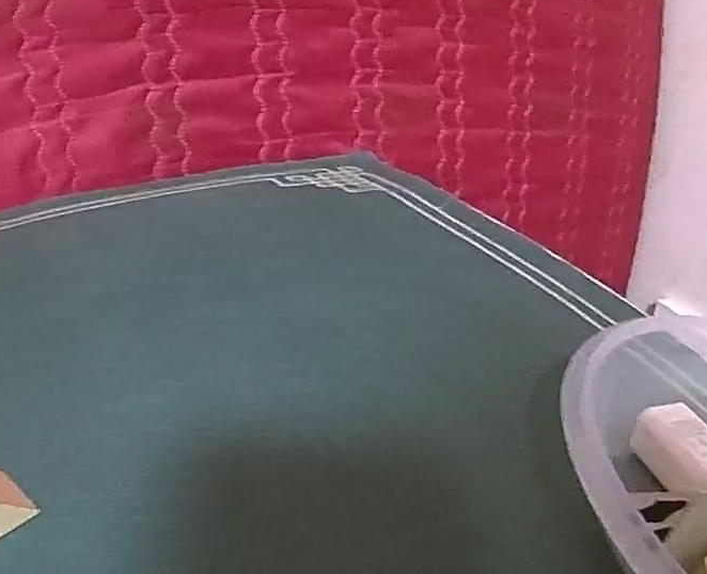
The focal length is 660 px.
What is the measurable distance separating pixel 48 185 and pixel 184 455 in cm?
38.1

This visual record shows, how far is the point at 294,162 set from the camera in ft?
1.90

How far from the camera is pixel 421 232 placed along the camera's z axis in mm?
446

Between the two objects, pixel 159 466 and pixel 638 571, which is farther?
pixel 159 466

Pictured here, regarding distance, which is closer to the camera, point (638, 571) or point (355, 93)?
point (638, 571)

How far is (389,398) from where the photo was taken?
267 mm

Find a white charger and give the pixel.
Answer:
(691,446)

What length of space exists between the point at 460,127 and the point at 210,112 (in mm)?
272

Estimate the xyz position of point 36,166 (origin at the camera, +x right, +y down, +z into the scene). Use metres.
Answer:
(-0.255, -0.115, 0.507)

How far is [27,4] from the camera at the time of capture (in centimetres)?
45.9

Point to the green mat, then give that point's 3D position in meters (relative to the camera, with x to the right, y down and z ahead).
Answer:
(226, 387), at (-0.052, 0.041, 0.267)

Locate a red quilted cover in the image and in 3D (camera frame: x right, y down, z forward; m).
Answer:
[12,14], at (-0.253, -0.243, 0.457)

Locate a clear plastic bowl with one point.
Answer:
(590, 409)

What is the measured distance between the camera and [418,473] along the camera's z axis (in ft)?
0.74

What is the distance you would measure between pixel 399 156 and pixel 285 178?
183 millimetres

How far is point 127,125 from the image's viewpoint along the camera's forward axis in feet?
1.77

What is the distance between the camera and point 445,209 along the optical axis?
0.49m

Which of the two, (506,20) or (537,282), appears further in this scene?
(506,20)

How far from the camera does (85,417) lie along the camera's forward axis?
0.24 m

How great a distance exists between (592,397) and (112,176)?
0.45 m

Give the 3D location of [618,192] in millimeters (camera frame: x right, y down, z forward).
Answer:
(369, -152, 872)
